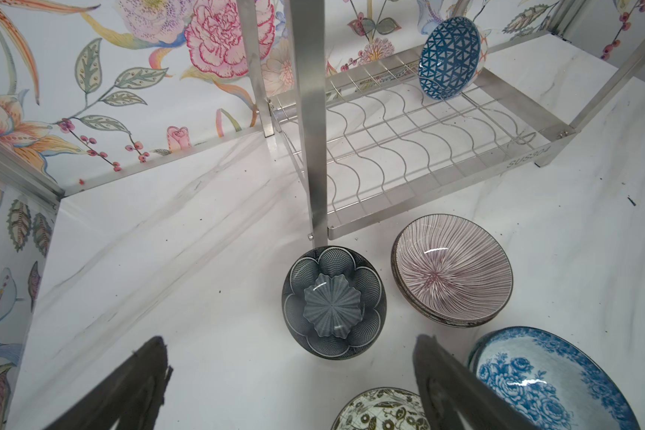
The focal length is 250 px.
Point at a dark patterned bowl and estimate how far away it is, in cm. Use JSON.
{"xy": [333, 290], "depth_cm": 32.5}
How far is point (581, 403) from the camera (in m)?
0.222
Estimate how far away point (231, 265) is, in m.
0.378
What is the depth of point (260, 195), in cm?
43.8
